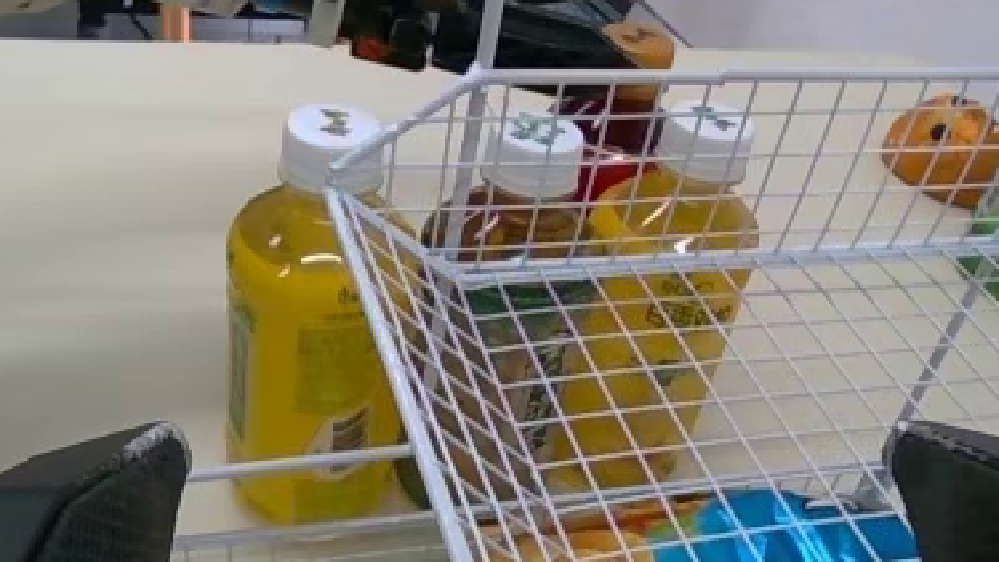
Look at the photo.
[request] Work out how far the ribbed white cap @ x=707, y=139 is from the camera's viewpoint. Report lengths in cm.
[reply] 32.7 centimetres from the camera.
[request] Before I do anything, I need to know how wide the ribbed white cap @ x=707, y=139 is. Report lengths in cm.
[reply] Looks like 2.8 centimetres.
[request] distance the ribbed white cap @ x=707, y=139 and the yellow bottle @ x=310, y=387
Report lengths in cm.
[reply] About 14.6 centimetres, straight-line.
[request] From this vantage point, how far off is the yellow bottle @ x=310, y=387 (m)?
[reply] About 0.323 metres from the camera.
